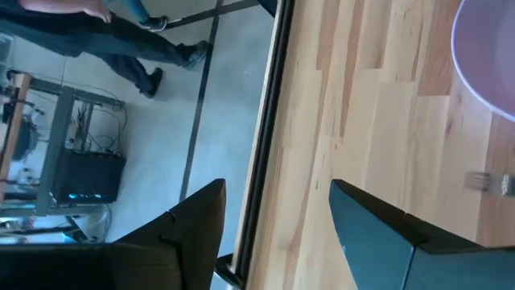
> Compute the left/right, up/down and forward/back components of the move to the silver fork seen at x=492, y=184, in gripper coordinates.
right by 266 millimeters / down by 90 millimeters / forward by 177 millimeters
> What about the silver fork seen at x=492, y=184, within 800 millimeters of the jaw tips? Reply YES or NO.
YES
